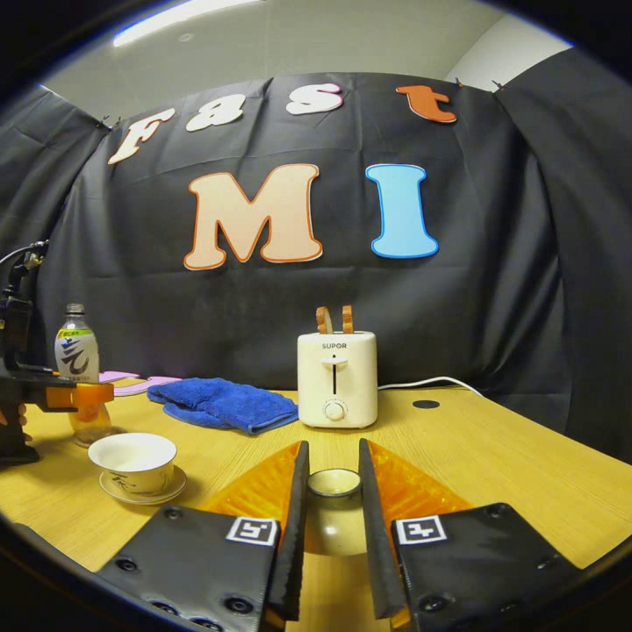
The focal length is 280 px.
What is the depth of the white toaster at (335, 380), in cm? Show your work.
True span ≈ 12.9 cm
Edge pixels: (297, 381), (377, 379)
Span in the image = sqrt((377 - 297)^2 + (381 - 379)^2) = 80 px
Depth = focal length * true span / span in the image = 280 * 12.9 / 80 = 45.1 cm
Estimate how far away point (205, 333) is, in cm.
73.7
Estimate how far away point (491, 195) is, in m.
0.616
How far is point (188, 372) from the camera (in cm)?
76.0
